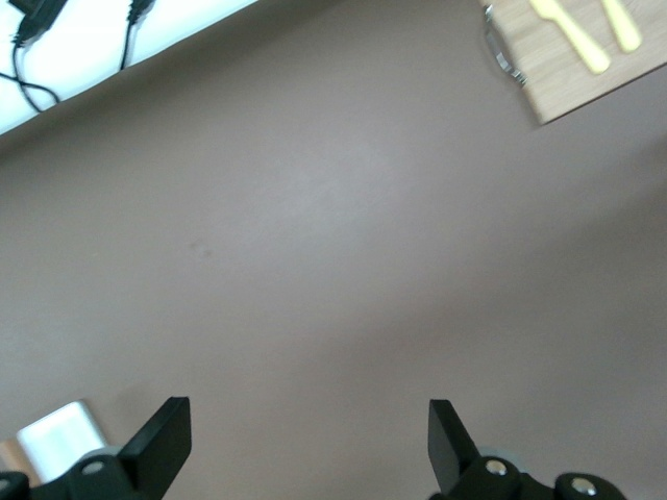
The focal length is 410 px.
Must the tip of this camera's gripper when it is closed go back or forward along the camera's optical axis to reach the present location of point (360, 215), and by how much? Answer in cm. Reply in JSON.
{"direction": "forward", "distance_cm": 40.6}

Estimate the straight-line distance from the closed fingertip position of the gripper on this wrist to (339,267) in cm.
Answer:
41.4

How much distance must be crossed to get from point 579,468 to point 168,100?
2.590ft

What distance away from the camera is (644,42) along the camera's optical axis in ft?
1.73

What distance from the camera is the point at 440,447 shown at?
0.13 m

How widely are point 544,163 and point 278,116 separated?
37.4 cm

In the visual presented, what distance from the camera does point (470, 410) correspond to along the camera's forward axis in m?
0.57

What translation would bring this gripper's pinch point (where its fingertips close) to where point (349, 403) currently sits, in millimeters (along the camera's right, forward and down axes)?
(29, 421, 154)

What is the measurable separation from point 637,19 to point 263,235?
1.887 ft

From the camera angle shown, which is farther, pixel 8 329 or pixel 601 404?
pixel 8 329

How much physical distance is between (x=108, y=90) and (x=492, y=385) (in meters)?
0.70

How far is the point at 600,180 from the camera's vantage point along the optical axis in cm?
54.8

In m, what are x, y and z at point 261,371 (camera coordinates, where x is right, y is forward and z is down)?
(-0.111, 0.591, 0.171)

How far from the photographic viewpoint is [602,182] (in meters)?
0.55

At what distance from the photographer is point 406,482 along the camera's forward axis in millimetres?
586

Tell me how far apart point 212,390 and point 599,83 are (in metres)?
0.69

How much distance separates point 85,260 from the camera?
598 millimetres

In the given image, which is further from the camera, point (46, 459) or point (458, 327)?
point (46, 459)

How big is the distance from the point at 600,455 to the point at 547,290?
249 millimetres

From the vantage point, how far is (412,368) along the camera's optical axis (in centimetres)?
57.7

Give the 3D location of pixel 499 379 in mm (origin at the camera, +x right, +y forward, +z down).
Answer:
(231, 570, 178)

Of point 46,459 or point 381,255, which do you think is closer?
point 381,255

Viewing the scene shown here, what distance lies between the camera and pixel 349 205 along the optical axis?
1.870 ft

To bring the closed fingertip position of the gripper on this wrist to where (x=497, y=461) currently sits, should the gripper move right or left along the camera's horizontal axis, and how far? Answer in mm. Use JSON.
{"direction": "right", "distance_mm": 53}

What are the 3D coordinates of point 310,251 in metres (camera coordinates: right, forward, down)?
(-0.038, 0.577, -0.004)
